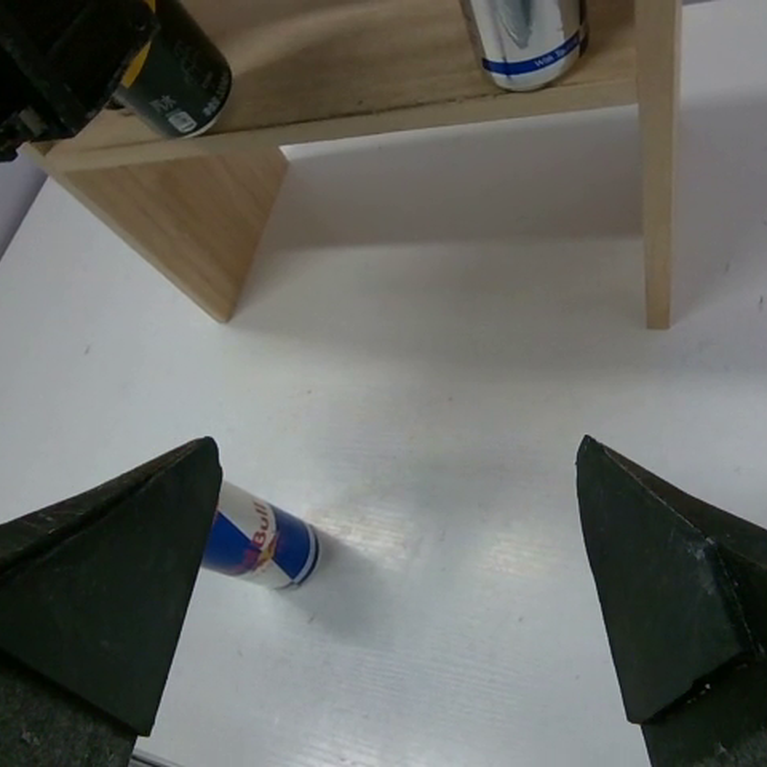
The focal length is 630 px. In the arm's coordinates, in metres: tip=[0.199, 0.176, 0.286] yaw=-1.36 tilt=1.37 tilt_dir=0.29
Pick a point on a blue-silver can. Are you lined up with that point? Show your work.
Blue-silver can: at (526, 40)
Spot straight below the gripper: (574, 612)
Gap right in the image ≈ 0.038 m, after correcting for the viewing angle (in raw pixels, the point is left of the landing spot)
Gap up in the image ≈ 0.195 m
Image right, in the arm's axes = (cos(yaw), sin(yaw)) = (cos(-1.36), sin(-1.36)) = (0.209, -0.978)
Image up, in the arm's axes = (-sin(yaw), cos(yaw)) = (0.978, 0.209)
Move = gap right * image right + gap up * image up = 0.038 * (0.209, -0.978) + 0.195 * (0.978, 0.209) = (0.199, 0.004) m
New position = tip + move = (0.199, 0.176) + (0.199, 0.004) = (0.398, 0.180) m
Distance to move = sqrt(0.199^2 + 0.004^2) = 0.199 m
Lined up (within 0.02 m)? 0.199 >= 0.02, so no
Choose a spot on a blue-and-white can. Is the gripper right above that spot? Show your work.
Blue-and-white can: at (261, 544)
Spot straight below the gripper: (574, 612)
Gap right in the image ≈ -0.177 m
Gap up in the image ≈ 0.037 m
Image right, in the arm's axes = (cos(yaw), sin(yaw)) = (cos(-1.36), sin(-1.36)) = (0.209, -0.978)
Image up, in the arm's axes = (-sin(yaw), cos(yaw)) = (0.978, 0.209)
Move = gap right * image right + gap up * image up = -0.177 * (0.209, -0.978) + 0.037 * (0.978, 0.209) = (-0.001, 0.181) m
New position = tip + move = (0.199, 0.176) + (-0.001, 0.181) = (0.198, 0.357) m
Distance to move = sqrt((-0.001)^2 + 0.181^2) = 0.181 m
Lined up (within 0.02 m)? 0.181 >= 0.02, so no
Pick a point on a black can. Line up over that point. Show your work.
Black can: at (178, 80)
Spot straight below the gripper: (574, 612)
Gap right in the image ≈ -0.133 m
Gap up in the image ≈ 0.225 m
Image right, in the arm's axes = (cos(yaw), sin(yaw)) = (cos(-1.36), sin(-1.36)) = (0.209, -0.978)
Image up, in the arm's axes = (-sin(yaw), cos(yaw)) = (0.978, 0.209)
Move = gap right * image right + gap up * image up = -0.133 * (0.209, -0.978) + 0.225 * (0.978, 0.209) = (0.192, 0.177) m
New position = tip + move = (0.199, 0.176) + (0.192, 0.177) = (0.391, 0.353) m
Distance to move = sqrt(0.192^2 + 0.177^2) = 0.261 m
Lined up already (within 0.02 m)? 0.261 >= 0.02, so no
